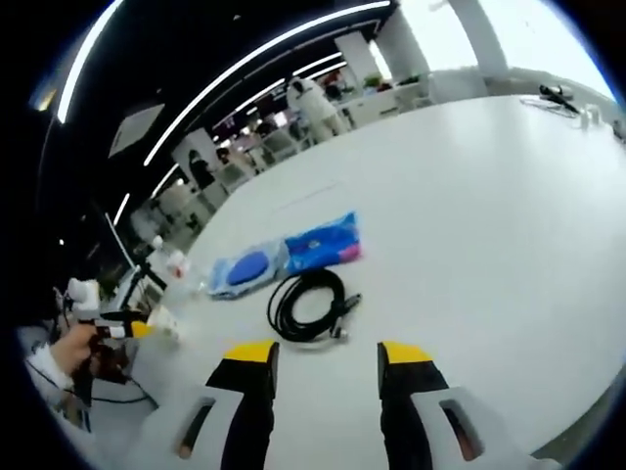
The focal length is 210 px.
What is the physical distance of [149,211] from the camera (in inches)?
148.48

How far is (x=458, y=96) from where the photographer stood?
90.8cm

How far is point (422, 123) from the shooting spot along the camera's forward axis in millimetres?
608

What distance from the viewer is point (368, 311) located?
0.736ft

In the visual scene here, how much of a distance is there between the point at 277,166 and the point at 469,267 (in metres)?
1.063

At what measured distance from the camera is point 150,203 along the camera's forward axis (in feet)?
12.378

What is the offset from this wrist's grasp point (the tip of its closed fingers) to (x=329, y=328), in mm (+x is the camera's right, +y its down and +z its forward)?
(-5, 43, 103)

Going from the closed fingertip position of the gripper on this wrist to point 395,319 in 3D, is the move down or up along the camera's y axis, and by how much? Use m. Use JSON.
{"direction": "down", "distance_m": 0.024}

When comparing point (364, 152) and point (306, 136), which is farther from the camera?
point (306, 136)

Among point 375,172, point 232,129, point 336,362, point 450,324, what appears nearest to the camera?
point 450,324

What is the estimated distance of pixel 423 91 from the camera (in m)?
2.095

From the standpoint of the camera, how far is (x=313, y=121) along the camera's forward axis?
243.2 centimetres

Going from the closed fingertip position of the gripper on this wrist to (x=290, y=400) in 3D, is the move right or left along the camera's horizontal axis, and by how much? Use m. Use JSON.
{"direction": "left", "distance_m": 0.049}

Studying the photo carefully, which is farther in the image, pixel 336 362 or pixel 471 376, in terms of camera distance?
pixel 336 362

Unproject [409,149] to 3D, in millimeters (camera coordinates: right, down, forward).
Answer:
(231, -259, 483)

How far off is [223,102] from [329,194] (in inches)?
221.66

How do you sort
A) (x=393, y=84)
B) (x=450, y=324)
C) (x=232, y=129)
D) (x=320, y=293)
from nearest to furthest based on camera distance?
(x=450, y=324)
(x=320, y=293)
(x=393, y=84)
(x=232, y=129)

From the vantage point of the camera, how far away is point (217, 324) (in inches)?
12.99

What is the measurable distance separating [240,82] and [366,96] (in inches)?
137.31

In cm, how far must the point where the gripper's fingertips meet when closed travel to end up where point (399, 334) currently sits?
9.5

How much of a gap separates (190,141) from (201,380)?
18.448 ft

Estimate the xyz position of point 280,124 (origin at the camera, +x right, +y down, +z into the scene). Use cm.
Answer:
(-72.8, -200.1, 297.5)

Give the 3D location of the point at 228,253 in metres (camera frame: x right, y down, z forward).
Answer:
(-0.265, 0.022, 0.531)

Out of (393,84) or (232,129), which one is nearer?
(393,84)

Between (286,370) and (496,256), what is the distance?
28.5 cm

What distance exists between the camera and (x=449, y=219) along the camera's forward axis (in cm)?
25.9

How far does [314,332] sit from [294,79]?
116.44 inches
